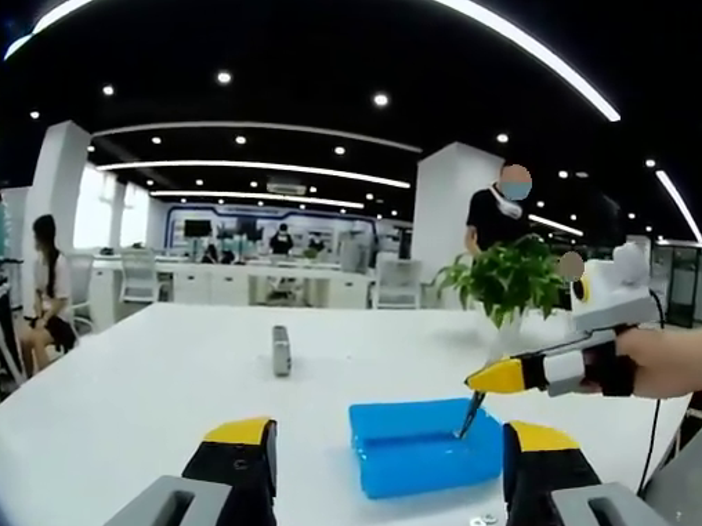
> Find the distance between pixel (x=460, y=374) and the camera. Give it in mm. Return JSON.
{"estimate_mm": 543}
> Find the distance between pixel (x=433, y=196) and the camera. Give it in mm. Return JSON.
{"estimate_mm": 3742}
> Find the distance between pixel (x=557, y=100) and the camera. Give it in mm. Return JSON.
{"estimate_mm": 2059}
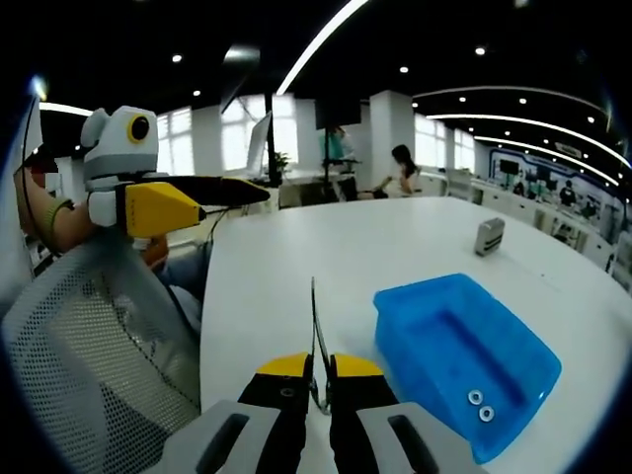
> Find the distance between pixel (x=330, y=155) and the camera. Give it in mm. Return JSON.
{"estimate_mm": 1705}
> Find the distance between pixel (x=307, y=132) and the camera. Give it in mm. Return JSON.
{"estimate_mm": 3982}
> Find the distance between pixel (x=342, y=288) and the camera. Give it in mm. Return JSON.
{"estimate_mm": 277}
